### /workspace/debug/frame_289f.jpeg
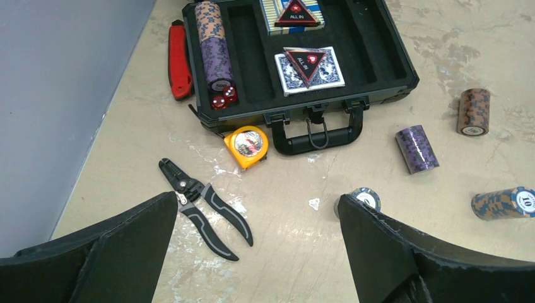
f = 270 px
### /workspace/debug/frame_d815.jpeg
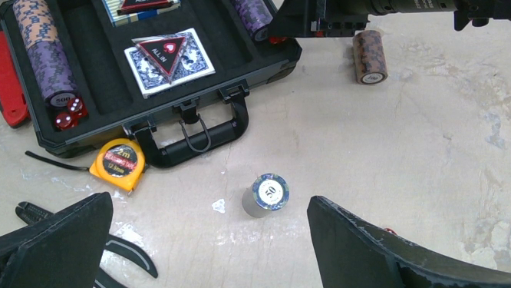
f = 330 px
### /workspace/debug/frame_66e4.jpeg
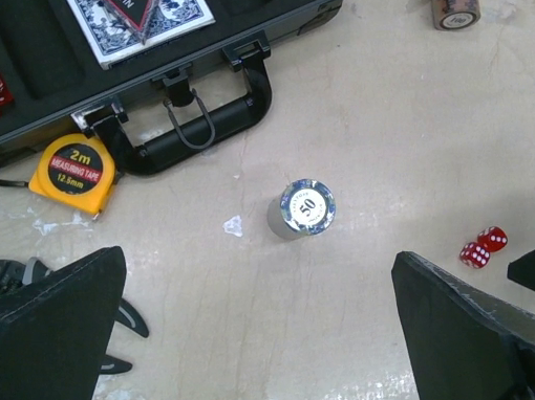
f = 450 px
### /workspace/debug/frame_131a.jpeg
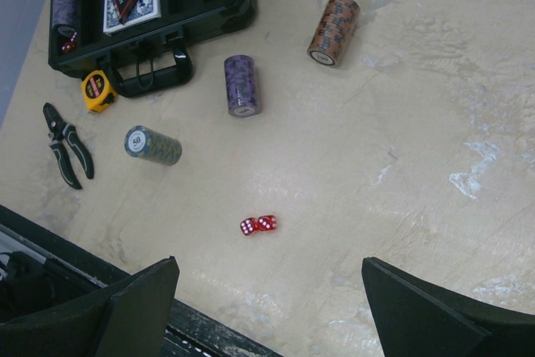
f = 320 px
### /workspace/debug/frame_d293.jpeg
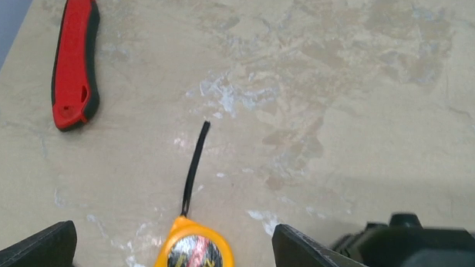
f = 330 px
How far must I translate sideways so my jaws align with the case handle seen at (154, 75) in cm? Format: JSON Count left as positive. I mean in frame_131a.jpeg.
{"left_cm": 16.2}
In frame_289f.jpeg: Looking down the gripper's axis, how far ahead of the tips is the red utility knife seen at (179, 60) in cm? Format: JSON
{"answer_cm": 31.4}
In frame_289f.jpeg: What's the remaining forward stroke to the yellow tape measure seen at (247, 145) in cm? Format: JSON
{"answer_cm": 19.0}
